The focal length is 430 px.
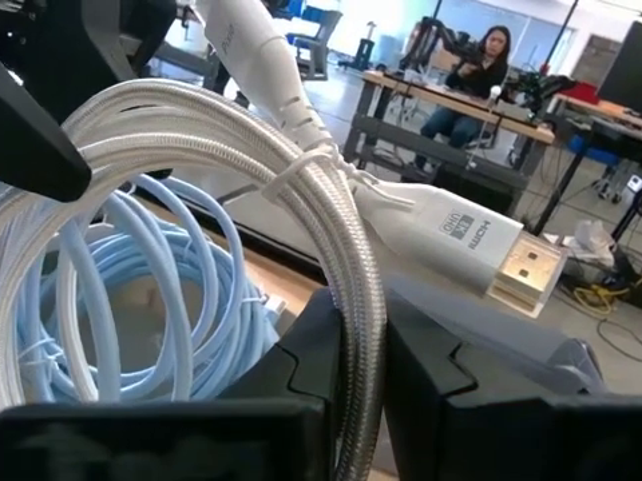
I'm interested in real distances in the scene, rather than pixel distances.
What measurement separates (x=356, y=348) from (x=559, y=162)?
11.863ft

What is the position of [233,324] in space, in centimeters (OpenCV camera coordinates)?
(-5.0, 4.8, 25.1)

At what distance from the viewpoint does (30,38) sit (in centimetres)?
15.6

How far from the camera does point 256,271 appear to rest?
1.563 feet

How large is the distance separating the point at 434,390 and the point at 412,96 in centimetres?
280.1

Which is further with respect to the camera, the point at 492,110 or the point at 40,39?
the point at 492,110

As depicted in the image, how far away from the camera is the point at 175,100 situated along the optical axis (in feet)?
0.373

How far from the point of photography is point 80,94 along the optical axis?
15.2 centimetres

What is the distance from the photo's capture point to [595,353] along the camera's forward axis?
7.087ft

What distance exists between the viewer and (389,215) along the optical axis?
118 mm

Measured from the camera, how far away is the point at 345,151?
3062mm

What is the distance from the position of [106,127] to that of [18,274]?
0.158 ft

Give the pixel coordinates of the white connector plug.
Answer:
[472,247]

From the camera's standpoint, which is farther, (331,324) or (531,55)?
(531,55)

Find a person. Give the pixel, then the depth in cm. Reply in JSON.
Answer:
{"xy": [487, 76], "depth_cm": 278.8}

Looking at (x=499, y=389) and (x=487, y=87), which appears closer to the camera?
(x=499, y=389)

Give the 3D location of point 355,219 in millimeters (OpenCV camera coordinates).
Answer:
(7, -4, 93)

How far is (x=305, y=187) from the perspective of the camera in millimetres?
94

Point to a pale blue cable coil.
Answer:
[151,301]

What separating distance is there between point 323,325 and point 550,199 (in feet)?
11.021
